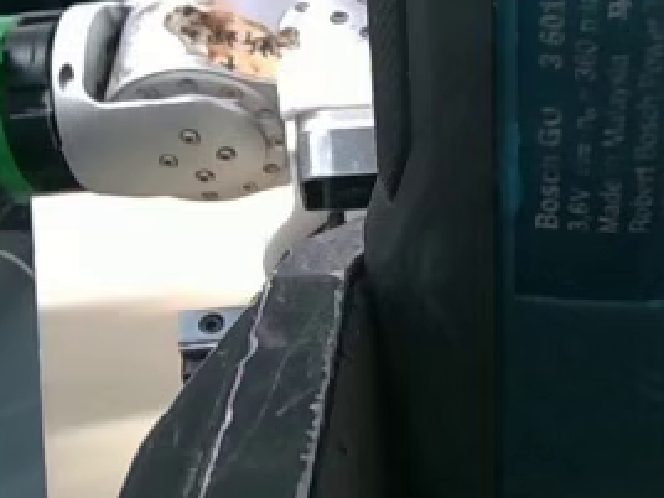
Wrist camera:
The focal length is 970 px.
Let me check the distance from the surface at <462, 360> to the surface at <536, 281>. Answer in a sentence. The estimated distance from the surface at <536, 281> to the surface at <462, 360> is 0.01 metres.
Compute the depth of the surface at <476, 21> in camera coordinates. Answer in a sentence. Looking through the camera, the surface at <476, 21> is about 0.06 metres away.
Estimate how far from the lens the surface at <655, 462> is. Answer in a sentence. The image puts the surface at <655, 462> at a depth of 0.07 metres.
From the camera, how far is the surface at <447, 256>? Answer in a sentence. The depth at the surface at <447, 256> is 0.07 metres.
